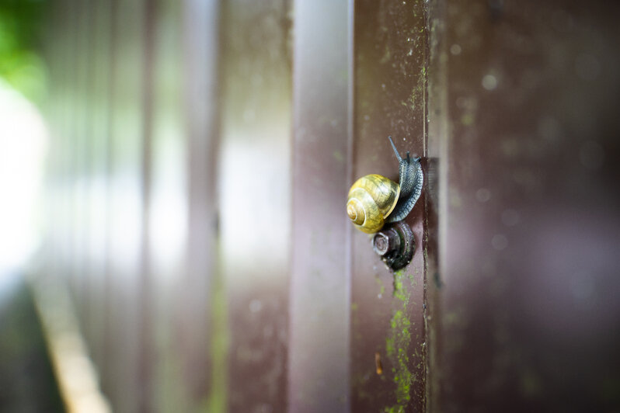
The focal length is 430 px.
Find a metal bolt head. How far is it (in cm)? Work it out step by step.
Position in the image: (395, 244)
Edge pixels: (394, 270), (395, 222)
Size in pixels = √((395 − 394)² + (270 − 222)²) = 48 px
Physical size ≈ 1.5 cm
Depth = focal length × physical size / size in pixels = 430 × 1.5 / 48 = 13.4 cm
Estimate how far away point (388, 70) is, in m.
0.145
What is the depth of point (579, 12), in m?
0.098
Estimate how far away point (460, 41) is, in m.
0.120
